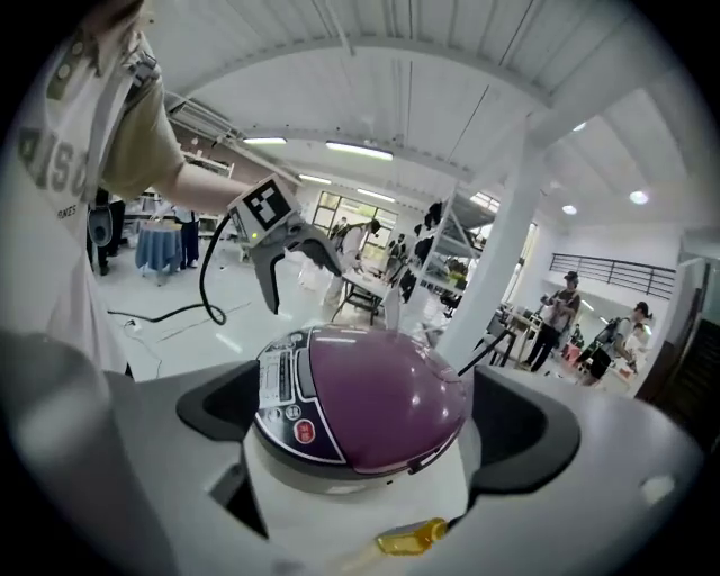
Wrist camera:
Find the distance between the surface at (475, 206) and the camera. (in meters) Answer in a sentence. The camera is separated from the surface at (475, 206) by 1.36m.
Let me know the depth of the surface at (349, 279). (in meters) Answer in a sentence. The camera sees the surface at (349, 279) at a depth of 2.04m.
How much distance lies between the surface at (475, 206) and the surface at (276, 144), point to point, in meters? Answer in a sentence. distance from the surface at (475, 206) to the surface at (276, 144) is roughly 4.82m
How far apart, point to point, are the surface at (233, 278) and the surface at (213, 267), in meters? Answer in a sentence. From the surface at (233, 278) to the surface at (213, 267) it is 0.51m.
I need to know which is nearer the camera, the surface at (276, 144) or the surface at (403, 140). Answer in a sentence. Comparing the surface at (276, 144) and the surface at (403, 140), the smaller distance from the camera belongs to the surface at (403, 140).
